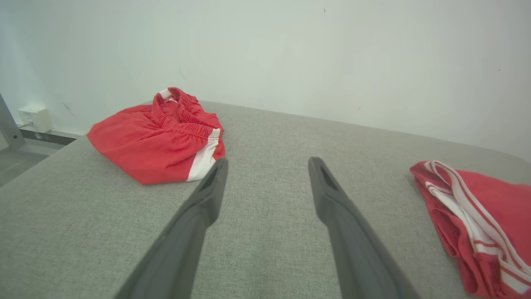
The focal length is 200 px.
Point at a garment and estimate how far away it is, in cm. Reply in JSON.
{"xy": [159, 138], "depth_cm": 23.8}
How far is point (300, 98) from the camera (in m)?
0.639
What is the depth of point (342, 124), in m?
0.471
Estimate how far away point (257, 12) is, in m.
0.531
